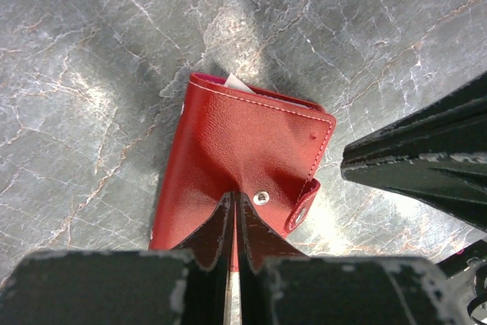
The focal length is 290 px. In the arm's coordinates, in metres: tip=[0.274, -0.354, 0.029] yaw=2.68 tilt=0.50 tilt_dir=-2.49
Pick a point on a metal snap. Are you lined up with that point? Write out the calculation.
Metal snap: at (261, 198)
Spot straight below the gripper: (227, 182)
Offset right in the image ≈ 0.015 m
Offset up in the image ≈ -0.003 m
Image right, in the arm's axes = (cos(yaw), sin(yaw)) = (cos(2.68), sin(2.68)) = (-0.895, 0.445)
Image up, in the arm's axes = (-sin(yaw), cos(yaw)) = (-0.445, -0.895)
Move = offset right × image right + offset up × image up = 0.015 × (-0.895, 0.445) + (-0.003) × (-0.445, -0.895) = (-0.012, 0.009) m
Goal = tip + move = (0.274, -0.354) + (-0.012, 0.009) = (0.262, -0.345) m
Distance to move = √((-0.012)² + 0.009²) = 0.015 m
Lined up (within 0.02 m)? 0.015 < 0.02, so yes
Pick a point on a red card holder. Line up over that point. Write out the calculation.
Red card holder: at (251, 140)
Spot straight below the gripper: (227, 182)
Offset right in the image ≈ 0.008 m
Offset up in the image ≈ 0.032 m
Image right, in the arm's axes = (cos(yaw), sin(yaw)) = (cos(2.68), sin(2.68)) = (-0.895, 0.445)
Image up, in the arm's axes = (-sin(yaw), cos(yaw)) = (-0.445, -0.895)
Move = offset right × image right + offset up × image up = 0.008 × (-0.895, 0.445) + 0.032 × (-0.445, -0.895) = (-0.021, -0.025) m
Goal = tip + move = (0.274, -0.354) + (-0.021, -0.025) = (0.253, -0.379) m
Distance to move = √((-0.021)² + (-0.025)²) = 0.033 m
Lined up already (within 0.02 m)? 0.033 ≥ 0.02, so no
